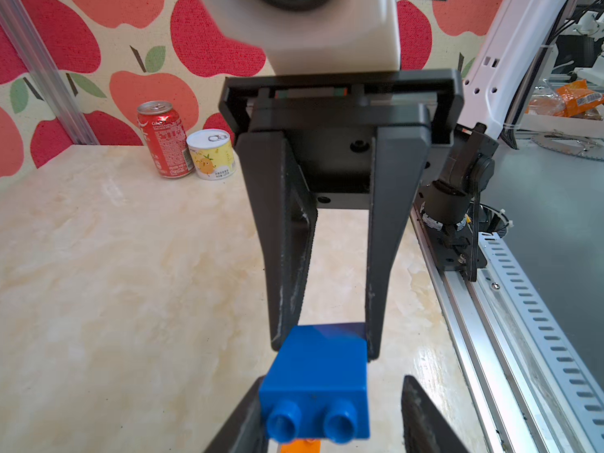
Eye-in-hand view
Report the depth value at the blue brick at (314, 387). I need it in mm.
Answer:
I'd say 79 millimetres.
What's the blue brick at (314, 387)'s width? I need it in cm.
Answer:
I'd say 3.0 centimetres.
